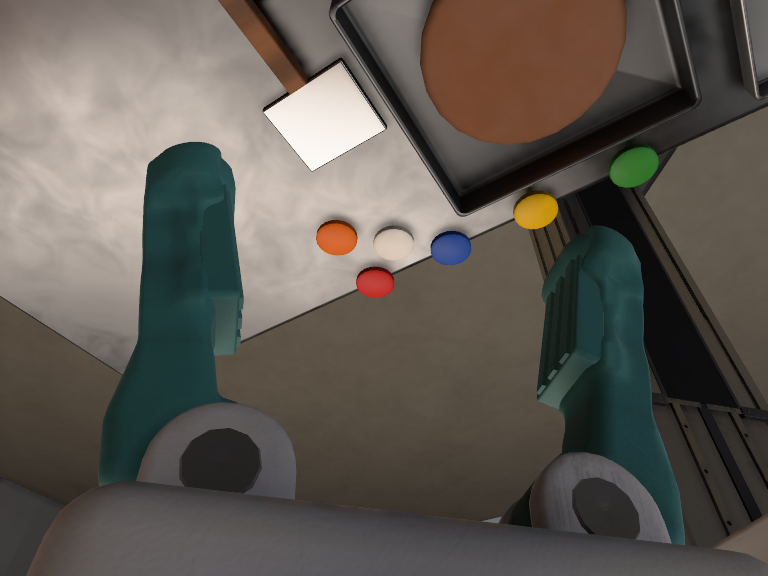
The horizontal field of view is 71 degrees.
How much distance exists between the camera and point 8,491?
278.1cm

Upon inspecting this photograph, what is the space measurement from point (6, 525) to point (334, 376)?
1.99m

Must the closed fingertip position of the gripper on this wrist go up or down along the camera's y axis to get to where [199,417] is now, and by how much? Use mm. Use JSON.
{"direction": "down", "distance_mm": 31}

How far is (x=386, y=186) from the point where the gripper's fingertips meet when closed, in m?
0.42

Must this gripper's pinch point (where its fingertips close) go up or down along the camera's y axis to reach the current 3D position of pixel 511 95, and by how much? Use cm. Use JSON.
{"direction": "up", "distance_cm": 14.3}

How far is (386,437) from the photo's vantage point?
246.3 cm

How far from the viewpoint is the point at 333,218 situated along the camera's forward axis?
0.56 m

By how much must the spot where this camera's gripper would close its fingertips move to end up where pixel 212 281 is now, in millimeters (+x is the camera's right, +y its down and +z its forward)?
(-31, 13, -37)

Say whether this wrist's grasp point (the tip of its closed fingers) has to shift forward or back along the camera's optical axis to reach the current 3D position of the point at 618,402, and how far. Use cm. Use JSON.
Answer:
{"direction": "back", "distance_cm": 3.4}

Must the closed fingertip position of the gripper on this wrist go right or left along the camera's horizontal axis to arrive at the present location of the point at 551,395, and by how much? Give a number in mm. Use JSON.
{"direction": "right", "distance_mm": 28}

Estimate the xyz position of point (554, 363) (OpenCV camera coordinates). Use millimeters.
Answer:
(32, 14, 100)

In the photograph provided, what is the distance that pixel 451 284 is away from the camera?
179.1 cm

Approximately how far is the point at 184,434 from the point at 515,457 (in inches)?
106.71

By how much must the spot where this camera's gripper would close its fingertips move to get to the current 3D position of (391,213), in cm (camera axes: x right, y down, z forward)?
(0.4, -6.3, 43.4)

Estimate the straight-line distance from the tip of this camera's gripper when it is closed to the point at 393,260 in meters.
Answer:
0.47

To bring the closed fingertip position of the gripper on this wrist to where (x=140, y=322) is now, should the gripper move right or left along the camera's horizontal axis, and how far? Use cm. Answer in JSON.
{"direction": "left", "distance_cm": 3.9}

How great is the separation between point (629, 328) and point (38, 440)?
9.915ft

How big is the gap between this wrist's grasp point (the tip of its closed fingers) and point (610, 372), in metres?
0.05

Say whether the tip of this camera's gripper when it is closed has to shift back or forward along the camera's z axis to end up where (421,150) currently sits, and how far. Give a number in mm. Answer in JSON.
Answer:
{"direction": "forward", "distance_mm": 345}

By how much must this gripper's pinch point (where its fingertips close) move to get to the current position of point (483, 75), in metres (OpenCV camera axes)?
(0.076, -0.155, 0.306)
